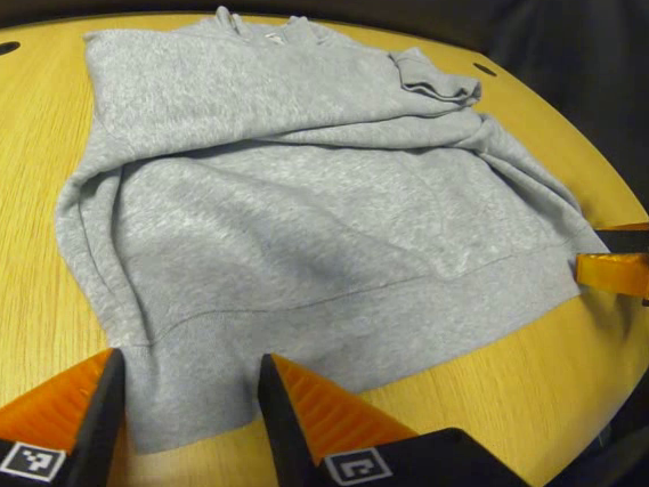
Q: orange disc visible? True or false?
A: False.
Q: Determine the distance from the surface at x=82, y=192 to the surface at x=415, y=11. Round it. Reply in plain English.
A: It's about 0.70m.
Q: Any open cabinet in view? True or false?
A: False.
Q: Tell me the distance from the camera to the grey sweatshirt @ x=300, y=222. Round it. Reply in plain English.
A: 0.20m.
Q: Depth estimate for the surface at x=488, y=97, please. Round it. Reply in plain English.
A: It's 0.51m away.
